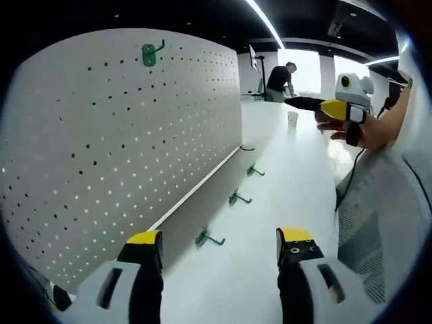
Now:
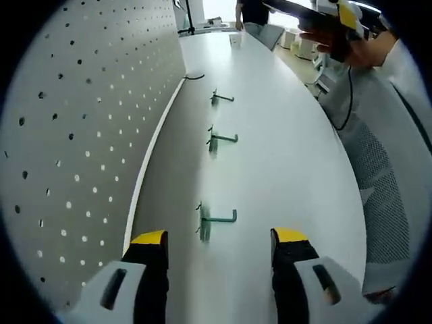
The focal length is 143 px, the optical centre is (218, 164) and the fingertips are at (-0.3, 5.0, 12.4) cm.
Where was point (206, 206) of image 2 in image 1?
[209, 230]
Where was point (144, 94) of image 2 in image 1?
[195, 148]
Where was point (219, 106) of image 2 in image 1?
[251, 177]
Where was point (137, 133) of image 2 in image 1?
[177, 177]
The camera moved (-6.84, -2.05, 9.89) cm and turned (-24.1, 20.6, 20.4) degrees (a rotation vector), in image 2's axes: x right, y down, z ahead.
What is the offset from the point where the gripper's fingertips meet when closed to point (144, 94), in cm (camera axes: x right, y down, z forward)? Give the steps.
In image 1: (195, 148)
Lens distortion: too large to triangulate
Depth ≈ 18.0 cm
Right of the camera ≈ -11.4 cm
Down from the camera ≈ -10.8 cm
Offset = (right, down, depth) − fingertips = (-11.4, -10.8, 18.0) − (-0.3, 5.0, 12.4) = (-11.1, -15.8, 5.6) cm
Would closing now pinch that exact spot? no
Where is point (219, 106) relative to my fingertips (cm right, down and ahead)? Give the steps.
In image 1: (251, 177)
Lens distortion: small
Without the rotation = (251, 177) rotated by (24.1, -20.6, -20.4) degrees = (191, 112)
Shift in x = 191 − 219 = -28 px
Pixels from centre = 191 − 218 = -27 px
Depth = (focal length × move right − pixels from centre × move ahead) ÷ shift = (143 × (-6.84) − (-27) × 9.89) ÷ (-28) = (-978.12 − (-267.03)) ÷ (-28) = -711.09 ÷ (-28) = 25.4 cm
Right of the camera ≈ 0.2 cm
Down from the camera ≈ -10.9 cm
Offset = (right, down, depth) − fingertips = (0.2, -10.9, 25.4) − (-0.3, 5.0, 12.4) = (0.5, -15.9, 13.0) cm
Would closing now pinch that exact spot? no
